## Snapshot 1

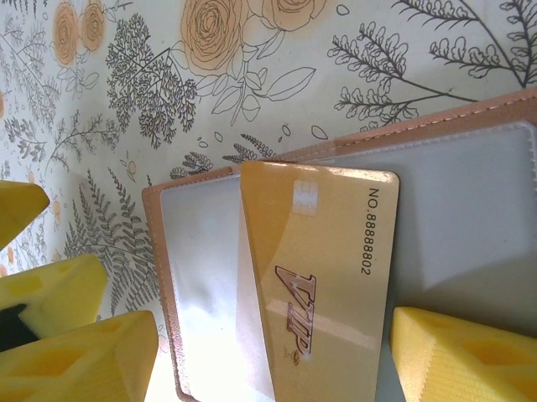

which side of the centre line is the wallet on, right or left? Right.
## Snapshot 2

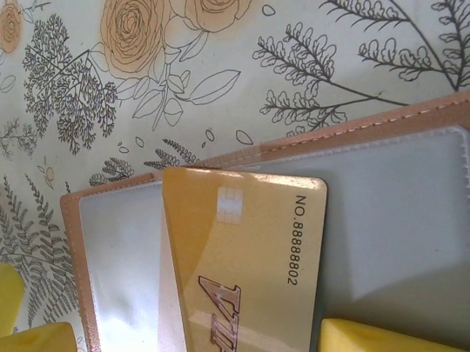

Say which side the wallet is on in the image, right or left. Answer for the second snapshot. Right.
